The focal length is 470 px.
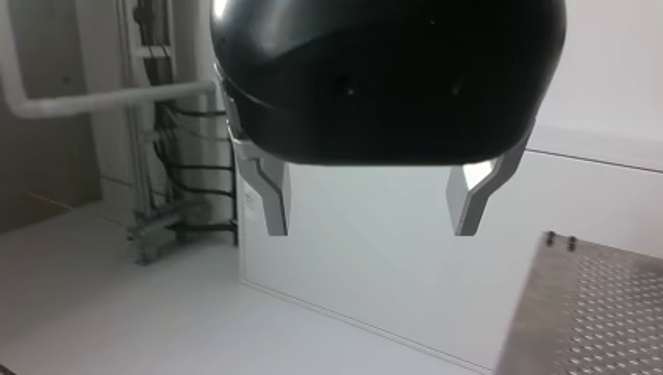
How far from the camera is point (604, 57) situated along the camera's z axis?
1109 millimetres

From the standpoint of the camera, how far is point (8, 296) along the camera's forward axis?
1625mm

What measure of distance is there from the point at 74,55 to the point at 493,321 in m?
2.069

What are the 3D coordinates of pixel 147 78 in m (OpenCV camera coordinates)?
(-0.680, -0.445, 1.715)

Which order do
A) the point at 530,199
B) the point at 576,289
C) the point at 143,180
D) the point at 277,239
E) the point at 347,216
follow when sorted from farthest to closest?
the point at 143,180
the point at 277,239
the point at 347,216
the point at 530,199
the point at 576,289

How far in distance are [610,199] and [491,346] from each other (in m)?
0.538

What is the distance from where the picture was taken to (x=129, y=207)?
233.0cm

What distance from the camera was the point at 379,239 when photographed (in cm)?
143.4

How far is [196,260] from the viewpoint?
6.332 ft

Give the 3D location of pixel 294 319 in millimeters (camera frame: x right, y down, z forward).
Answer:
(-142, 396, 1606)

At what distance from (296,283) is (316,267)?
0.118m

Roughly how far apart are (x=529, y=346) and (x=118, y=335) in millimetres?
1346

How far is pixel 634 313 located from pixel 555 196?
64.7 cm

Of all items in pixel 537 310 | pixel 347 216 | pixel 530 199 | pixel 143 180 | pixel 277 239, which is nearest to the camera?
pixel 537 310

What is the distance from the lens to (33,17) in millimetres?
1963

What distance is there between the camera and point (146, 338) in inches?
57.81

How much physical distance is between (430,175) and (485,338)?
504 mm

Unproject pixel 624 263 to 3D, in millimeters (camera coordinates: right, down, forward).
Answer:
(401, 85, 664)

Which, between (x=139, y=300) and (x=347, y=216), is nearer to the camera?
(x=347, y=216)

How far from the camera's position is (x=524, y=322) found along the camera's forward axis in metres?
0.513

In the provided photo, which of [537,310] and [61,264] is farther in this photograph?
[61,264]

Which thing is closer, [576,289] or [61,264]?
[576,289]

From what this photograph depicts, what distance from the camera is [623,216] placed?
109.1cm
